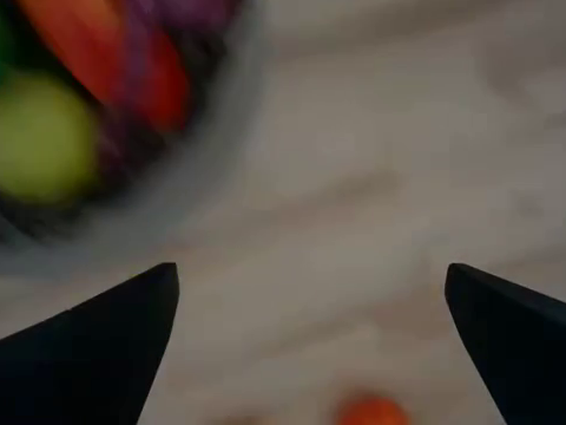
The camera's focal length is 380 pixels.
The axial distance from the jaws to the apple near 21,128 is 10.9 centimetres.
For a straight-on approach to the apple near 21,128, shift the end effector 15.0 centimetres left and 3.1 centimetres up.
